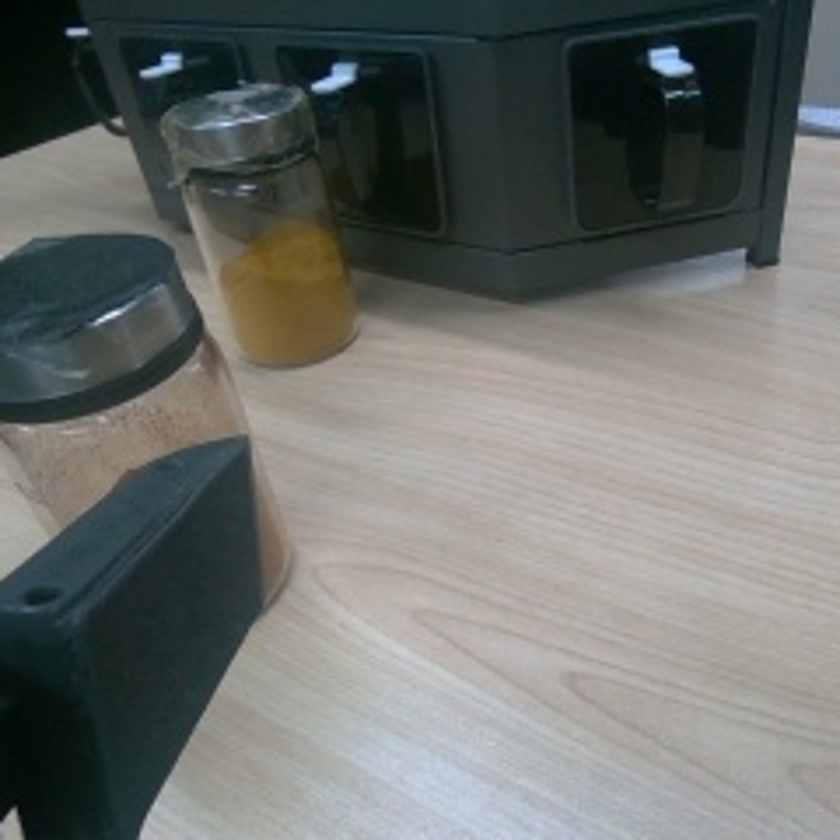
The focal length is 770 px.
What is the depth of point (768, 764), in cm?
18.7
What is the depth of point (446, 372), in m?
0.332
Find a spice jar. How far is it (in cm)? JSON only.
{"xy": [239, 131], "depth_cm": 29.7}
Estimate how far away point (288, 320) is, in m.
0.339
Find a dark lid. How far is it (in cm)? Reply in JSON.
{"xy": [64, 327], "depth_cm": 16.6}
